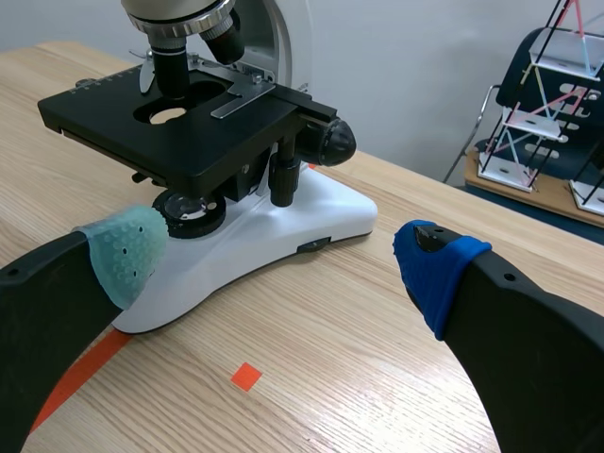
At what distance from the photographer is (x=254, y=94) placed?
284 millimetres

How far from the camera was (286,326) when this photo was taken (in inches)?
13.83

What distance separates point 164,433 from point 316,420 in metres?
0.115

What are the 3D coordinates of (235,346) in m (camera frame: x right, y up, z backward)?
(-0.065, -0.109, -0.330)

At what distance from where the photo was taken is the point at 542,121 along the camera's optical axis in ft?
3.582

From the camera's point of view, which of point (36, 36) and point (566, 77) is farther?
point (36, 36)

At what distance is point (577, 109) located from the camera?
114.4 cm

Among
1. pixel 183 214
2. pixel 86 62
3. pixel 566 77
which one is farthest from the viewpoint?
pixel 566 77

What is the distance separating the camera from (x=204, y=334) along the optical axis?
334 millimetres

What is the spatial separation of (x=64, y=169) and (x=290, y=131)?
0.363 meters

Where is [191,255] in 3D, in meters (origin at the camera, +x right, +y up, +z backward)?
(-0.099, -0.026, -0.314)

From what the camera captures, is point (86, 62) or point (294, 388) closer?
point (294, 388)

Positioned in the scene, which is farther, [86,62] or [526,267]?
[86,62]

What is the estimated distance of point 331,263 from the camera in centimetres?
42.0

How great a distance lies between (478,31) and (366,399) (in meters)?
1.334

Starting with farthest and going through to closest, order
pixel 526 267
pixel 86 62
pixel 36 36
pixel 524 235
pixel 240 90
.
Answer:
pixel 36 36 > pixel 86 62 > pixel 524 235 > pixel 526 267 > pixel 240 90

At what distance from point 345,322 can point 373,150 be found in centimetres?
129.5

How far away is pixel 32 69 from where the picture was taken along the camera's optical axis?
68.6 centimetres

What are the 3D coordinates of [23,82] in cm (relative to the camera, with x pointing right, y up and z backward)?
(-50.4, 25.1, -64.4)

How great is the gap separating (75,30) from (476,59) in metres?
1.489

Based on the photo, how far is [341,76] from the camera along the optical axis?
1.397 metres

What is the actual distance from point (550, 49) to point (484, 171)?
365mm

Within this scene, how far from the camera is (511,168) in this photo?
119.1 cm
